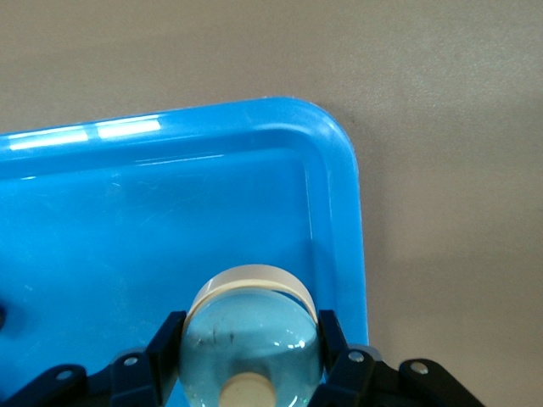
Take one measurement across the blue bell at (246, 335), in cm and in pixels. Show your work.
Physical span ≈ 5.2 cm
Edges: (181, 335), (318, 335)
Apparent span = 318 - 181 = 137 px
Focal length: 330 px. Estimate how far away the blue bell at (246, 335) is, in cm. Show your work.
Depth = focal length · physical span / apparent span = 330 · 5.2 / 137 = 12.5 cm
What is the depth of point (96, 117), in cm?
19.0
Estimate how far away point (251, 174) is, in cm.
18.4
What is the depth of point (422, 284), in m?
0.190
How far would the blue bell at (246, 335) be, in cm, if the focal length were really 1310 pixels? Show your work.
Depth = focal length · physical span / apparent span = 1310 · 5.2 / 137 = 49.7 cm
